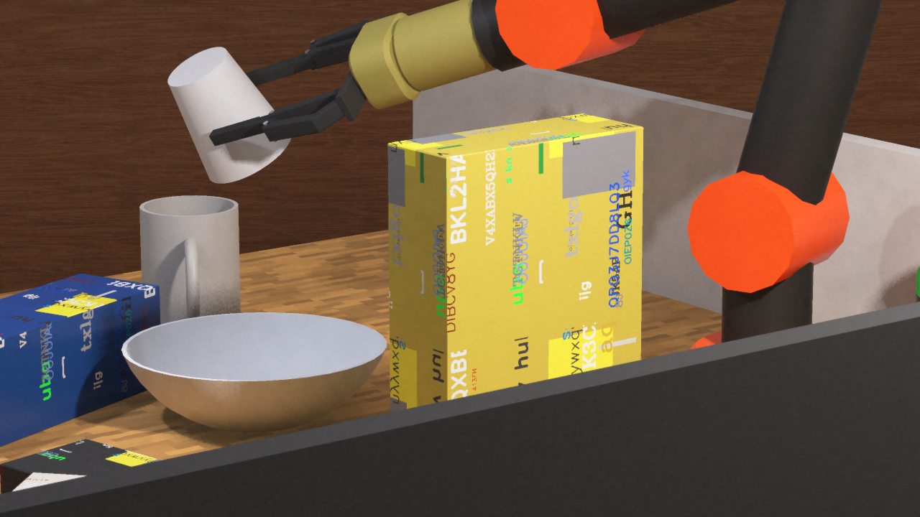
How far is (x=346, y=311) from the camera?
91.98 inches

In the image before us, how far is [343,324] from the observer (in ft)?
6.906

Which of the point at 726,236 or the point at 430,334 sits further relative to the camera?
the point at 726,236

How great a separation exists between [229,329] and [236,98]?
0.773 ft

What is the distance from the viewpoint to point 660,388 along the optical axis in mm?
1251

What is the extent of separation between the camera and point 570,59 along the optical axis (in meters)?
2.119

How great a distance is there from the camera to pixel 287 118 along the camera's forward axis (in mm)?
2236

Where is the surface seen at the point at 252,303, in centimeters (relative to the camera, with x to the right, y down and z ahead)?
(-16.7, 3.6, 236.2)

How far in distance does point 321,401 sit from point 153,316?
184mm

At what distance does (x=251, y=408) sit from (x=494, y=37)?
1.195 ft

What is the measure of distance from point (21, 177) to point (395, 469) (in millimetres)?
3807

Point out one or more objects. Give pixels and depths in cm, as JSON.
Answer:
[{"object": "box", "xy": [513, 255], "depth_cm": 182.2}, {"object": "cup", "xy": [220, 105], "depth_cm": 227.5}]

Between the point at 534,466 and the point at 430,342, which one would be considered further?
the point at 430,342

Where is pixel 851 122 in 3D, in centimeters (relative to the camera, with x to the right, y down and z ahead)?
(66.6, -23.2, 499.0)

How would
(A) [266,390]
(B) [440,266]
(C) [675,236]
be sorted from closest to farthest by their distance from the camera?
(B) [440,266]
(A) [266,390]
(C) [675,236]

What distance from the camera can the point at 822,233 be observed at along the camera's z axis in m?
2.053

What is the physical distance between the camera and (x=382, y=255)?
2.522 metres

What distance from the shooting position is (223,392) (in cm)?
196.0
